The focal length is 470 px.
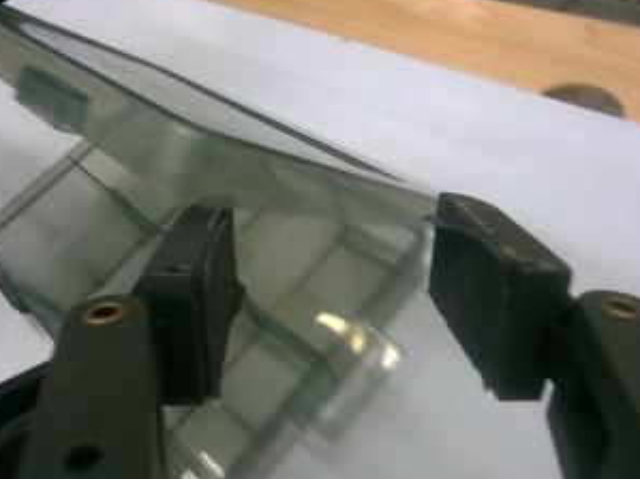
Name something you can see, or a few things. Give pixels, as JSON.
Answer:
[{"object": "raised lid", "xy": [146, 114]}]

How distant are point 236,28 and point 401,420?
31.5 cm

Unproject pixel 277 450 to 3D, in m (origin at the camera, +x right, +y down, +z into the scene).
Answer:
(-0.016, 0.079, 0.172)

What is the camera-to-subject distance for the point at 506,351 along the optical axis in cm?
8.1

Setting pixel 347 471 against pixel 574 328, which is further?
pixel 347 471

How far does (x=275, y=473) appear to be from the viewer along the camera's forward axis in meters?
0.18

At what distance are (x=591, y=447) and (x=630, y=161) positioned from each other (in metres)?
0.21

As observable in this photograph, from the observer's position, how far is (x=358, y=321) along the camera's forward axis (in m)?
0.21

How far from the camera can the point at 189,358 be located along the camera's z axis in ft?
0.25

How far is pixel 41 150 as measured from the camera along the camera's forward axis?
33.3 cm

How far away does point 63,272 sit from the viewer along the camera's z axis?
22.9 cm

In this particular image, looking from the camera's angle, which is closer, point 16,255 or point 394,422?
point 394,422

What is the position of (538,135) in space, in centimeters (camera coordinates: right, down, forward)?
(11.5, -5.5, 24.9)

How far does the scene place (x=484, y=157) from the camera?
9.78 inches

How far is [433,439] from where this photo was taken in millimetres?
180

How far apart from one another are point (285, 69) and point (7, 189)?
21.4 centimetres

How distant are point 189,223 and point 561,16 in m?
0.34

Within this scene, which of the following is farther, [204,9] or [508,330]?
[204,9]
